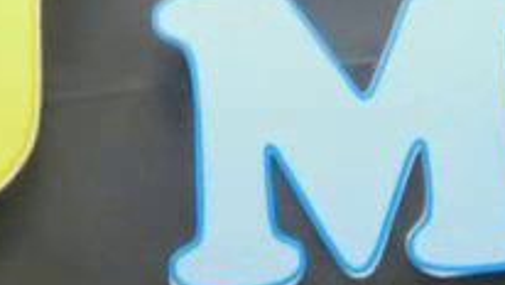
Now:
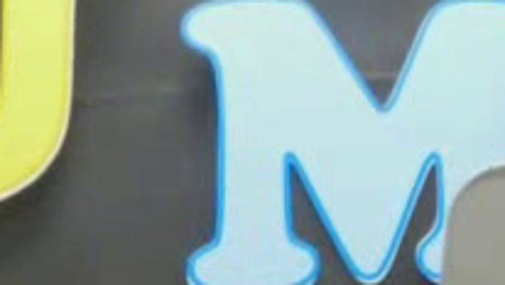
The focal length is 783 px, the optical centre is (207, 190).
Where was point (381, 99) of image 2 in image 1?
[361, 85]
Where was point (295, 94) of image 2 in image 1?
[272, 84]
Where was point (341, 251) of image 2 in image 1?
[329, 245]
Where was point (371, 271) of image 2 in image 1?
[360, 264]
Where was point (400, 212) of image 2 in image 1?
[387, 201]
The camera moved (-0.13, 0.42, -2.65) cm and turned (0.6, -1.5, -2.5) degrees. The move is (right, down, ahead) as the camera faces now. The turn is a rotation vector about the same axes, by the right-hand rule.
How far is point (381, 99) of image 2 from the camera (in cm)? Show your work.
In image 1: (361, 85)
Lens distortion: too large to triangulate
Estimated depth ≈ 79.5 cm
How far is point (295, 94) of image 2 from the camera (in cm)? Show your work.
In image 1: (272, 84)
Lens distortion: too large to triangulate
Estimated depth ≈ 77.7 cm
